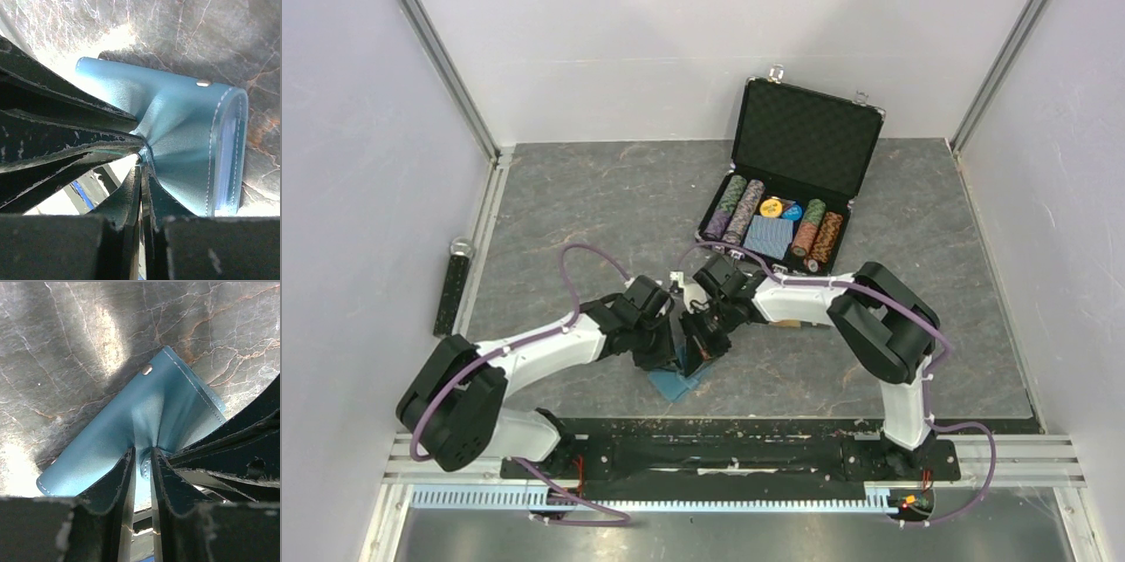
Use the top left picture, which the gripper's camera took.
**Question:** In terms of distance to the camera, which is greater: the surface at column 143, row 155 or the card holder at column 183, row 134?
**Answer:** The surface at column 143, row 155 sits farther back.

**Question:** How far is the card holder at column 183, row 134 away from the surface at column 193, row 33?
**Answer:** That's roughly 4.4 cm.

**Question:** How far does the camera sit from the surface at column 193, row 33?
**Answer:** That's 10.7 cm.

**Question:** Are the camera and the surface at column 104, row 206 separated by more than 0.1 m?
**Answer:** no

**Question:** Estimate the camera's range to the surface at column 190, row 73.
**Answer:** 11.7 cm or so.

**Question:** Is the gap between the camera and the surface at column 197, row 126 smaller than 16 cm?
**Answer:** yes

